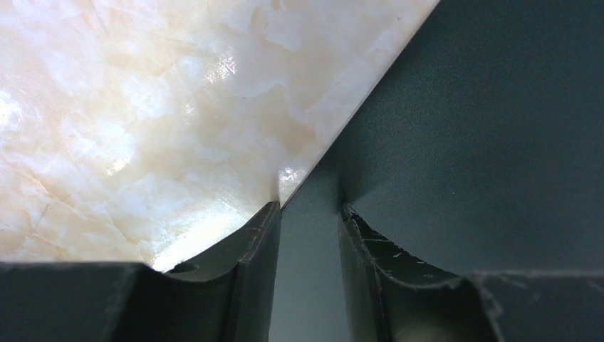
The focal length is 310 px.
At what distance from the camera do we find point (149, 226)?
0.15 m

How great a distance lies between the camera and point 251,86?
0.12 metres

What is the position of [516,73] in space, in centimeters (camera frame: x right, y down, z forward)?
(8.2, -3.8, 11.9)

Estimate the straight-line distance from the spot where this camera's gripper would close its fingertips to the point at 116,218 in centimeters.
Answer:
9.4

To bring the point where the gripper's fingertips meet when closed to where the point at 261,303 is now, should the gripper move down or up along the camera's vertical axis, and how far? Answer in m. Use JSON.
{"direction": "down", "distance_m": 0.020}

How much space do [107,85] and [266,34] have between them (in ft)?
0.21

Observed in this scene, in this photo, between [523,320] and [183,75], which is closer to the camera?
[523,320]

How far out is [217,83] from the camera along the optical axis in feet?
0.38

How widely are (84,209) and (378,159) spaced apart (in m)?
0.14

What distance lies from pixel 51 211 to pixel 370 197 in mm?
154

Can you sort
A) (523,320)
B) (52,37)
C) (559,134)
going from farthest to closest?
(559,134)
(52,37)
(523,320)

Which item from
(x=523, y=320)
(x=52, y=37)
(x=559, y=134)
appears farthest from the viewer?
(x=559, y=134)

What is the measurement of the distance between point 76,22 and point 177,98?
3.9 cm

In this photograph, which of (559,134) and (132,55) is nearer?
(132,55)

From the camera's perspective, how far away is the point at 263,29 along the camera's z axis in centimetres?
10.7

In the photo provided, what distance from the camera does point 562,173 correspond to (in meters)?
0.15

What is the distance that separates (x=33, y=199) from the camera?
5.60 inches

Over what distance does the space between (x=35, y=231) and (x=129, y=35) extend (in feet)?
0.39

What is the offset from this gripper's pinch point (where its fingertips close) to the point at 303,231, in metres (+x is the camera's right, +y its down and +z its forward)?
(-0.002, 0.012, 0.011)

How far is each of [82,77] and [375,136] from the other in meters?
0.12

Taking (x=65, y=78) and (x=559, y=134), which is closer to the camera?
(x=65, y=78)

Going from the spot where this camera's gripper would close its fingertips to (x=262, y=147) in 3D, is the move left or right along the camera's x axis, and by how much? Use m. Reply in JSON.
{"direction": "left", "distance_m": 0.019}

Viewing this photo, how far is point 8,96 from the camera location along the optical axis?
11.6 centimetres

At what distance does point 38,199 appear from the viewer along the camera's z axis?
14.3 centimetres

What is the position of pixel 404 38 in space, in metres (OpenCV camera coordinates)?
(0.035, -0.048, 0.110)

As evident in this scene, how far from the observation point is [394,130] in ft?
0.43

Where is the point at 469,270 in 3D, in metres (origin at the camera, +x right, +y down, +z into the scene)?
(0.097, 0.060, 0.184)
